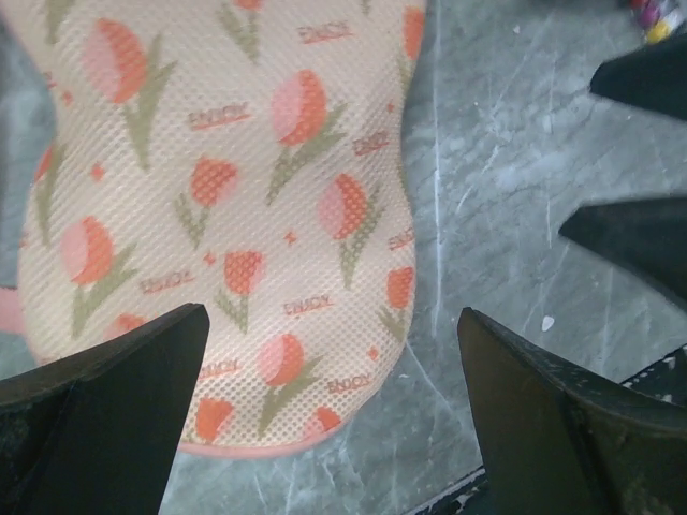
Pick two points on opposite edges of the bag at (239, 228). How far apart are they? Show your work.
True size ~ 16.4 cm
Edges: (25, 228), (411, 228)
Size in pixels = 411 - 25 = 386 px
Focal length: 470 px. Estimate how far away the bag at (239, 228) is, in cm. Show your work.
Depth = focal length * true size / size in pixels = 470 * 16.4 / 386 = 20.0 cm
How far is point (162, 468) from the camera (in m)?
0.116
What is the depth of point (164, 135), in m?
0.176
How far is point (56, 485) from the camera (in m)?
0.074
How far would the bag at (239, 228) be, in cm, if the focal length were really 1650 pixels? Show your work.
Depth = focal length * true size / size in pixels = 1650 * 16.4 / 386 = 70.1 cm
